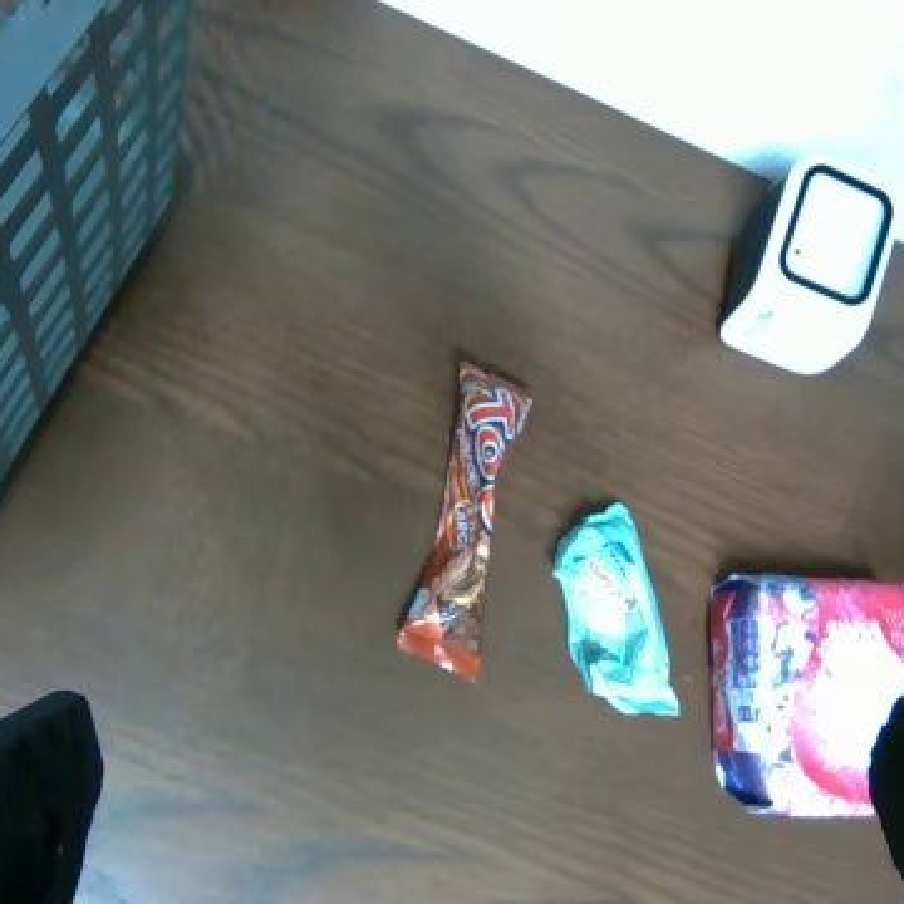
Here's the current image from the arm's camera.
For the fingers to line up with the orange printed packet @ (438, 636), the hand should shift 2.3 cm left.
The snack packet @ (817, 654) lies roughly 42.1 cm from the fingertips.
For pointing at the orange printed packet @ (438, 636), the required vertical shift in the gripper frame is down.
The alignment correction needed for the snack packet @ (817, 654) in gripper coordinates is 19.1 cm right and 23.3 cm down.
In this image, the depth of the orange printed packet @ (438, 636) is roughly 45.2 cm.
